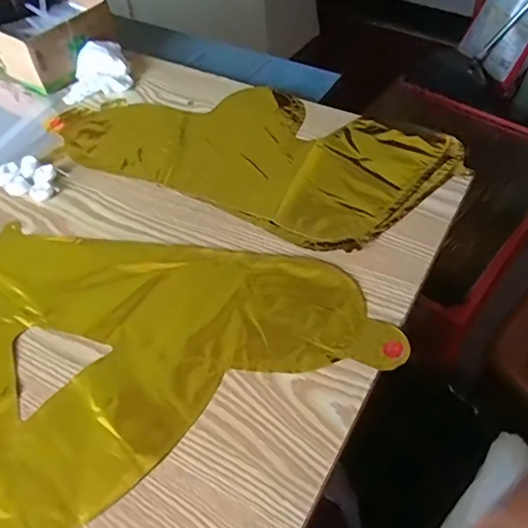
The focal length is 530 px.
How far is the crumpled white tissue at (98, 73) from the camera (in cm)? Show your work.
Edges: (71, 85), (132, 85)
True size ≈ 7.6 cm
Size in the image = 132 − 71 = 61 px
Depth = focal length × true size ÷ size in the image = 530 × 7.6 ÷ 61 = 66.0 cm
